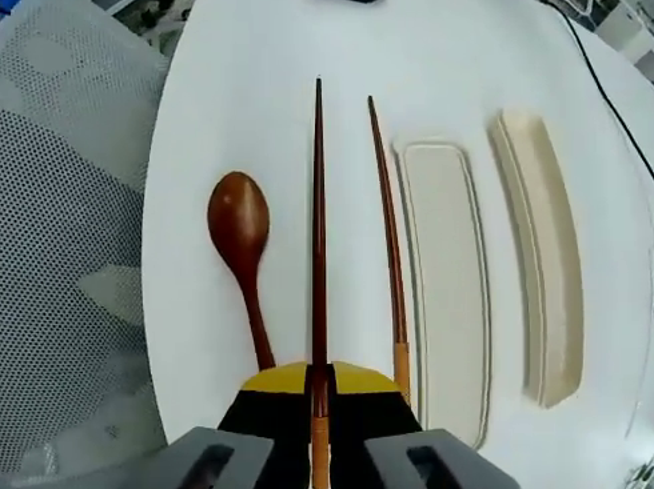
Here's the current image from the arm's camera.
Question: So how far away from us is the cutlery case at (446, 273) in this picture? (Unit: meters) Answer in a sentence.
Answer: Seen from the camera, the cutlery case at (446, 273) lies at a depth of 0.174 m.

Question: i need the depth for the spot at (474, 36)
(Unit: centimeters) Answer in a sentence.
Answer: The spot at (474, 36) lies at roughly 21.0 cm from the camera.

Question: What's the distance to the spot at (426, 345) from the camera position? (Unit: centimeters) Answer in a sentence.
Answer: The spot at (426, 345) has a depth from the camera of 16.7 cm.

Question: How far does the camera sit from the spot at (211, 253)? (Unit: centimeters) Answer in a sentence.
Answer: The spot at (211, 253) lies at roughly 17.2 cm from the camera.

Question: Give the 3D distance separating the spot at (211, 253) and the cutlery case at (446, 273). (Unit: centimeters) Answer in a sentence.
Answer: The estimated distance from the cutlery case at (446, 273) to the spot at (211, 253) is 15.4 cm.

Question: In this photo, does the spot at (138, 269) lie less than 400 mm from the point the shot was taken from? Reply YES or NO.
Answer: YES

